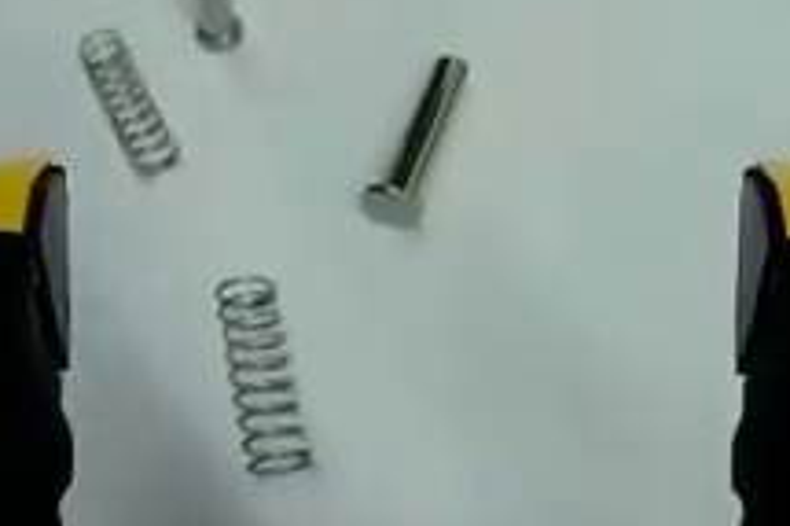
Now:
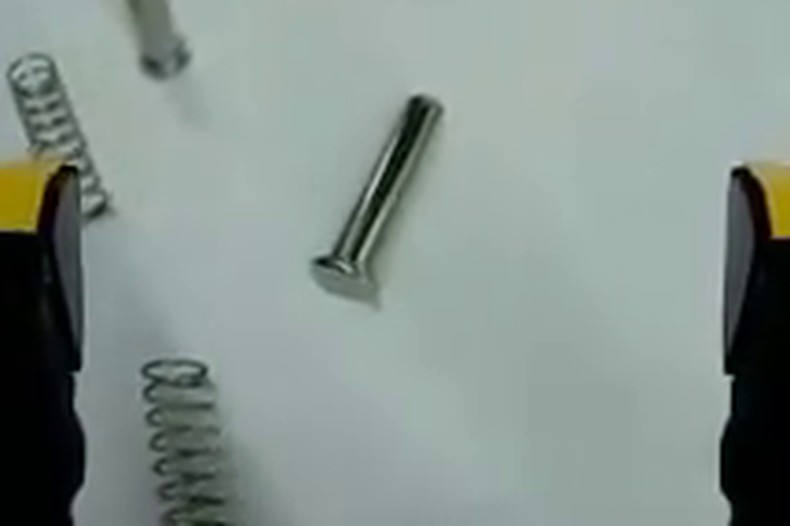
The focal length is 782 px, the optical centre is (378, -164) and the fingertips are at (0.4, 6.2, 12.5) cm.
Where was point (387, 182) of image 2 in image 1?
[422, 127]
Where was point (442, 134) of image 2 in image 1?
[468, 89]
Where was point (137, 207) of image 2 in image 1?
[202, 156]
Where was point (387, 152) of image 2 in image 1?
[419, 103]
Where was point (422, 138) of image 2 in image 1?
[451, 92]
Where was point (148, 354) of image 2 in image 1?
[222, 275]
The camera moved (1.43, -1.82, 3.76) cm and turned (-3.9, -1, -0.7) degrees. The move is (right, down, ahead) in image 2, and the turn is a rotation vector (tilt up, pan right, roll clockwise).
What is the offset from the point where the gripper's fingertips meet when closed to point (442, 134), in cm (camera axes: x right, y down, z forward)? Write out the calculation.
In image 1: (468, 89)
Lens distortion: large, but it mostly cancels out here
Corrected for the turn = (468, 89) rotated by (3.9, 1, 0.7) degrees = (477, 33)
Disparity in y = 33 - 134 = -101 px
Pixels from centre = 33 - (-164) = 197 px
Depth = (focal length × move down - pixels from centre × move ahead) / disparity = (782 × (-1.82) - 197 × 3.76) / (-101) = (-1423.24 - 740.72) / (-101) = -2163.96 / (-101) = 21.4 cm
Right of the camera ≈ 1.9 cm
Down from the camera ≈ 8.6 cm
Offset = (right, down, depth) - fingertips = (1.9, 8.6, 21.4) - (0.4, 6.2, 12.5) = (1.5, 2.4, 8.9) cm
Between the fingers? no
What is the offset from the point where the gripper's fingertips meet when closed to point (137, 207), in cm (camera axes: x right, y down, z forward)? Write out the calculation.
In image 1: (202, 156)
Lens distortion: too large to triangulate
Estimated depth ≈ 18.2 cm
Right of the camera ≈ -6.3 cm
Down from the camera ≈ 9.8 cm
Offset = (right, down, depth) - fingertips = (-6.3, 9.8, 18.2) - (0.4, 6.2, 12.5) = (-6.7, 3.6, 5.7) cm
Between the fingers? no
